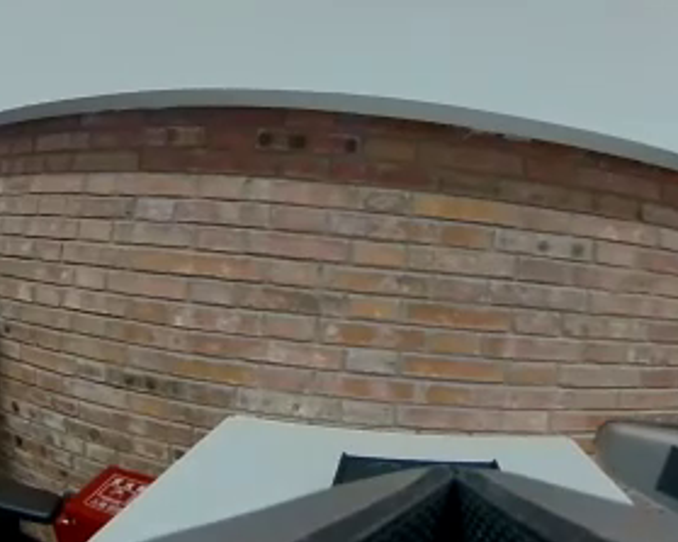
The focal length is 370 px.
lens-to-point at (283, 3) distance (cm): 68
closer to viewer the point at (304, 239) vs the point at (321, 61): point at (321, 61)
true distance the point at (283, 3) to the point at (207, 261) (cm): 56
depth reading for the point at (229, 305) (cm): 84
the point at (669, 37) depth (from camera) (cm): 53
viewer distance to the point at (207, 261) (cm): 85
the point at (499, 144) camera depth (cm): 73
